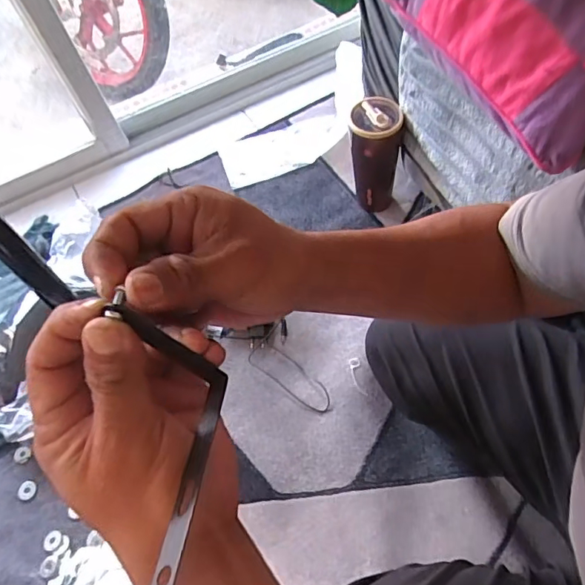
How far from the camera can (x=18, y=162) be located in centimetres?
143.7

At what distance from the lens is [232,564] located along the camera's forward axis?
25.9 centimetres

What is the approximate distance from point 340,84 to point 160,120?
41.2cm

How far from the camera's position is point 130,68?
160.3 cm

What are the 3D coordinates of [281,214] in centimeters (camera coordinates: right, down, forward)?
(-1.8, -15.4, 98.7)

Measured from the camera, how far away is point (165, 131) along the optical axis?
110.6cm

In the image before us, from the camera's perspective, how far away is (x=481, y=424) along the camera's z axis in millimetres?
606

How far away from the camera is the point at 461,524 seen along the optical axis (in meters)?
0.686

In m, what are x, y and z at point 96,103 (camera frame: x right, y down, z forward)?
(-0.368, -0.363, 0.983)

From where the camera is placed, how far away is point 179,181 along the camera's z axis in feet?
3.396

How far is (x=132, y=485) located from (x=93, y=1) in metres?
1.572

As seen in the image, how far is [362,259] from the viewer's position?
0.346 meters

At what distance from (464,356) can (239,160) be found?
25.35 inches

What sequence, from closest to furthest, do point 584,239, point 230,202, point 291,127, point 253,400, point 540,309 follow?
1. point 230,202
2. point 584,239
3. point 540,309
4. point 253,400
5. point 291,127

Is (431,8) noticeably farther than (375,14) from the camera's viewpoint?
No

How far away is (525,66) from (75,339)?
51.0cm

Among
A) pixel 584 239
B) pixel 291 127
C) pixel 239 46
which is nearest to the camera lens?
pixel 584 239

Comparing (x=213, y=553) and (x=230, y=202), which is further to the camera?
(x=230, y=202)

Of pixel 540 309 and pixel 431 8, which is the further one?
pixel 431 8

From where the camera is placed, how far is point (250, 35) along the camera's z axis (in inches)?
69.95

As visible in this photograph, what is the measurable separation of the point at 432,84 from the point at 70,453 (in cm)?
64.0

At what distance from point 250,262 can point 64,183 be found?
923 mm

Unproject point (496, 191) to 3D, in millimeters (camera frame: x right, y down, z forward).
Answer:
(277, -137, 654)
